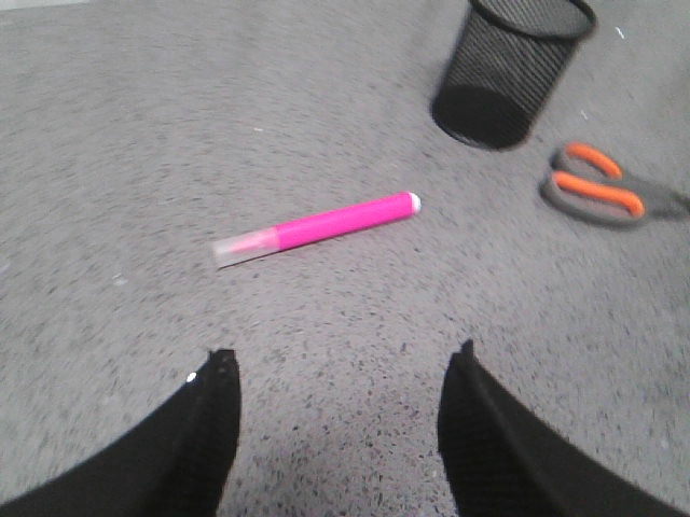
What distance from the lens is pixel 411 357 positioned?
0.916ft

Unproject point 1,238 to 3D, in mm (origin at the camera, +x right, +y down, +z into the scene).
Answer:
(-186, 1, 290)

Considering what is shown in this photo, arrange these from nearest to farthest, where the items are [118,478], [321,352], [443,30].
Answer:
[118,478] → [321,352] → [443,30]

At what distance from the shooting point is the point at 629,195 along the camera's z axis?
36.6 cm

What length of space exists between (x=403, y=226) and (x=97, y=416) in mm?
198

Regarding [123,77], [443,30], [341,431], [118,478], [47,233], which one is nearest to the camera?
[118,478]

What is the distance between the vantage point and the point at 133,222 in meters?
0.310

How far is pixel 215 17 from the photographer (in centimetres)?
46.4

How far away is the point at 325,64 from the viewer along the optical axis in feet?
1.454

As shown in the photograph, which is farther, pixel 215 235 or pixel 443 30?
pixel 443 30

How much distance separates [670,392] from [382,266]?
0.550 ft

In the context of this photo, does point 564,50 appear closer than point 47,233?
No

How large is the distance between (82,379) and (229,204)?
0.129 meters

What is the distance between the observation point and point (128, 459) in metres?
0.072

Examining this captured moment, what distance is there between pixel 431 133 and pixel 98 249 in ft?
0.801

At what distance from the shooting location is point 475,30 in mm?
354

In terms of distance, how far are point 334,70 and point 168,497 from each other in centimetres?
41.0

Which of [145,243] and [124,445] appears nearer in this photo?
[124,445]

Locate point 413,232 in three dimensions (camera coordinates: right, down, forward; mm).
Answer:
(43, -3, 336)

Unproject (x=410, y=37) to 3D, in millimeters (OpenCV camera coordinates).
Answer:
(59, -184, 492)

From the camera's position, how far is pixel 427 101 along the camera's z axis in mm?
428

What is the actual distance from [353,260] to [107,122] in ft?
0.634

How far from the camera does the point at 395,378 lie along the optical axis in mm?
270
